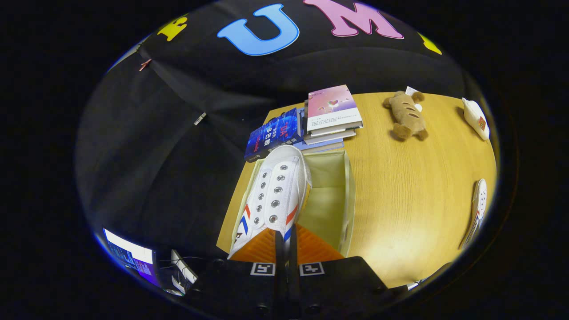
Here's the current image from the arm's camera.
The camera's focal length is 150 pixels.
the brown plush toy at (406, 115) distance to camera (m) ... 0.29
further back: the held shoe at (275, 191) or point (403, 161) ... point (403, 161)
the open storage box at (349, 186) camera range (m) ... 0.19
front-most of point (238, 160), the blue book at (273, 133) ... blue book at (273, 133)
viewer distance to point (277, 199) (m) ... 0.15
closest between point (273, 181) and point (298, 234) ... point (298, 234)
